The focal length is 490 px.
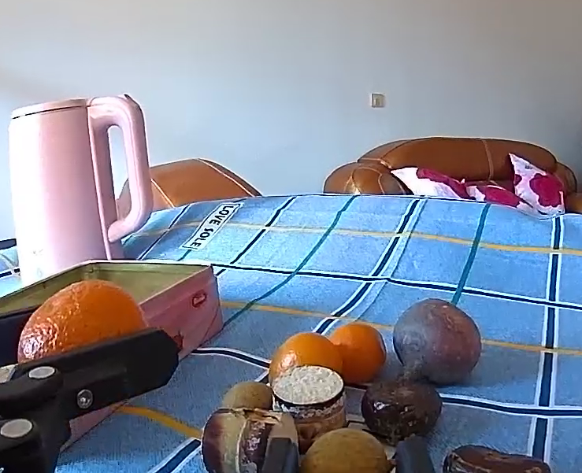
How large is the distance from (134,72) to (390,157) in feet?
4.93

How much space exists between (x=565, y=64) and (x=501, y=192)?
201.6cm

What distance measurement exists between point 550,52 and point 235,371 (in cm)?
427.2

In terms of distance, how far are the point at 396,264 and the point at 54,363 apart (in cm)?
35.4

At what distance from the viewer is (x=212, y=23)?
7.997ft

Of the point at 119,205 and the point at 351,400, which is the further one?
the point at 119,205

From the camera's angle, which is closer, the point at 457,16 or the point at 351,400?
the point at 351,400

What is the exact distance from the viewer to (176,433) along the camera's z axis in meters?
0.22

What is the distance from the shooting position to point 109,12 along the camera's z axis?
220.0 centimetres

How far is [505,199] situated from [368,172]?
0.79 meters

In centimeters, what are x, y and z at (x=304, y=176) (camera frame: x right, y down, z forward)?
(7.4, -34.9, 280.2)

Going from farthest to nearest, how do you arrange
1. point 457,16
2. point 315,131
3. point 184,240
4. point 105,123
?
point 457,16 > point 315,131 > point 184,240 > point 105,123

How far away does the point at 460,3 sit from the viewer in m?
3.08

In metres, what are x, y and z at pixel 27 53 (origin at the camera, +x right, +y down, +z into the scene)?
(-1.326, -0.971, 2.057)

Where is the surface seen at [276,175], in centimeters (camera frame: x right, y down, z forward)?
(-8.3, -34.9, 273.3)

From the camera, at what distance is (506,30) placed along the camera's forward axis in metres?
3.29

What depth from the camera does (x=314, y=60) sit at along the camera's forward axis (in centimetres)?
271.8

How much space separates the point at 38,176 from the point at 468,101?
3.24 m

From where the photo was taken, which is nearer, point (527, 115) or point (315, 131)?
point (315, 131)

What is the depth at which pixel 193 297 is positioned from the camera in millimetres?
324

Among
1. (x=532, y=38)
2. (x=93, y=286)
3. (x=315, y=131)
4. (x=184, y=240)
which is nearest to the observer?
(x=93, y=286)

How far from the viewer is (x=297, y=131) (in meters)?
2.75

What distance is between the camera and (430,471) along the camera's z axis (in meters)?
0.09
